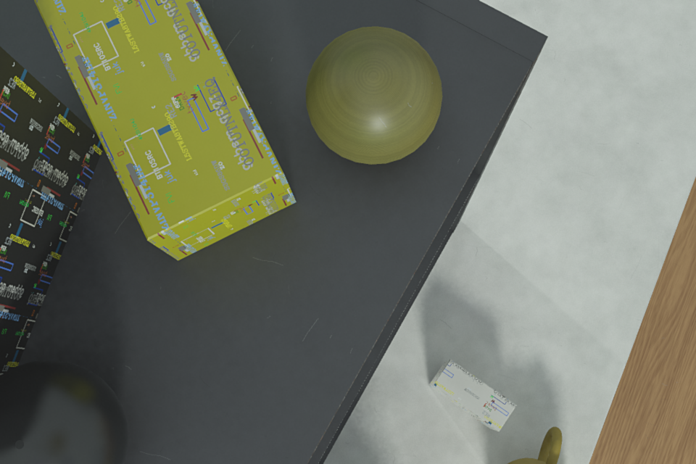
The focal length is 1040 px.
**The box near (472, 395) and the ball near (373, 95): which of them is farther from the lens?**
Of the box near (472, 395) and the ball near (373, 95), the more distant from the viewpoint is the box.

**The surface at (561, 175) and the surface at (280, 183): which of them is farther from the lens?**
Of the surface at (561, 175) and the surface at (280, 183), the more distant from the viewpoint is the surface at (561, 175).

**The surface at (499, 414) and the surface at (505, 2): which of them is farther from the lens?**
Of the surface at (499, 414) and the surface at (505, 2), the more distant from the viewpoint is the surface at (505, 2).

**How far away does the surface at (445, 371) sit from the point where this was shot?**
Measured from the camera, the surface at (445, 371) is 101.4 centimetres away.

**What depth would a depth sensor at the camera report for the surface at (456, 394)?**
The surface at (456, 394) appears at a camera distance of 101.0 centimetres.

